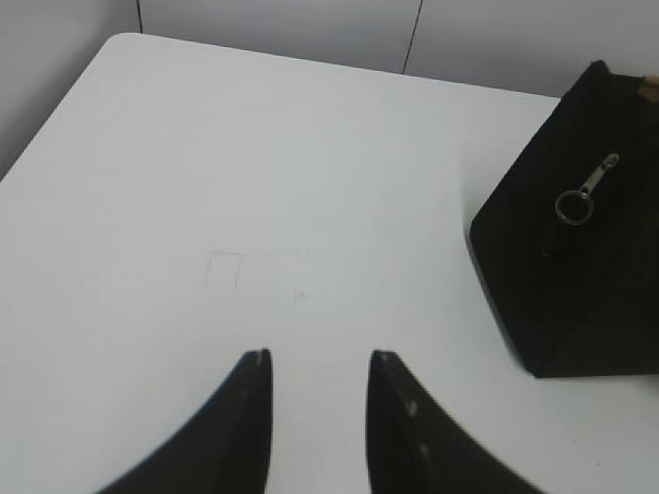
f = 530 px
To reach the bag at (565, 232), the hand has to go right.
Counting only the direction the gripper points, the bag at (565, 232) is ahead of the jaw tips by 26 centimetres.
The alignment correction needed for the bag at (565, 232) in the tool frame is 18 centimetres right and 5 centimetres down.
